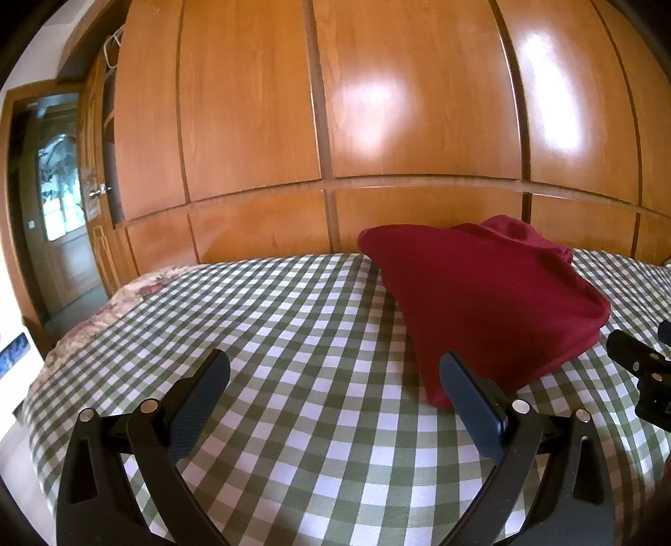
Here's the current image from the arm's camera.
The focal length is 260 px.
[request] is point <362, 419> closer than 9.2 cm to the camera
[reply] no
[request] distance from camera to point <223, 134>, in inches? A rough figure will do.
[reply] 17 in
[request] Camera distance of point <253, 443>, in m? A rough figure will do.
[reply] 0.14 m
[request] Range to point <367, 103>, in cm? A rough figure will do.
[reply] 36 cm
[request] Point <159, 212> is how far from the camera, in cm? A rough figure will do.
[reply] 54 cm
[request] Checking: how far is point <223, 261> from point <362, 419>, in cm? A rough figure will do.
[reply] 51 cm
